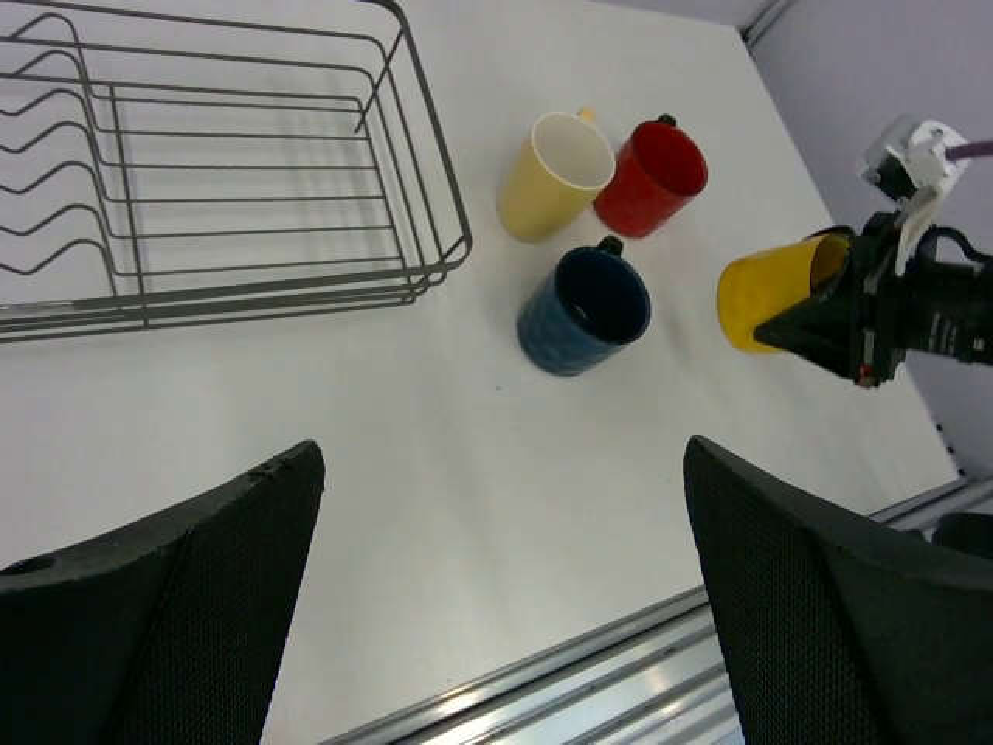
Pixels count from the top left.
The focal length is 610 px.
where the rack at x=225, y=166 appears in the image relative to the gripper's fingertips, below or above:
above
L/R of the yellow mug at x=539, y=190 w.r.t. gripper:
right
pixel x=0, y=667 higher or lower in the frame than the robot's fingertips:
lower
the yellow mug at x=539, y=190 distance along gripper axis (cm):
36
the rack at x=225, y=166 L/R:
left
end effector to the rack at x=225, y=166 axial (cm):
36
